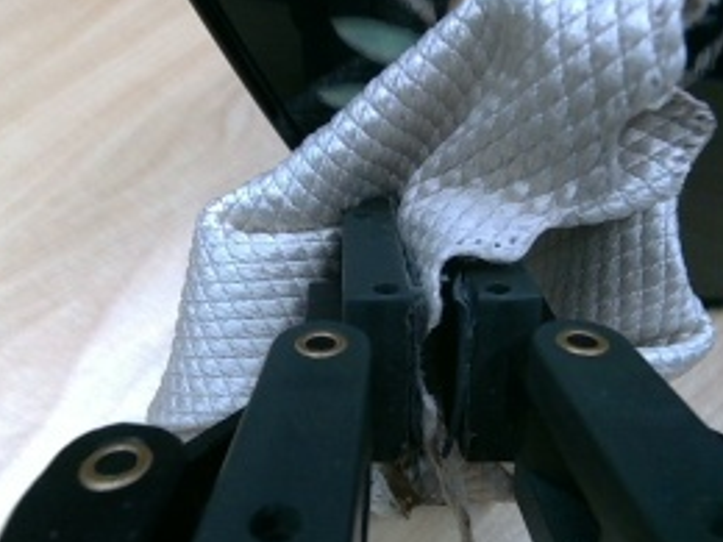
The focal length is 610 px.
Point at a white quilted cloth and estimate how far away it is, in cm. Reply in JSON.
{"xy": [529, 132], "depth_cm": 8.1}
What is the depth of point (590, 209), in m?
0.085
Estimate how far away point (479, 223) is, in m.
0.086
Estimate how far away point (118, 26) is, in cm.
19.4
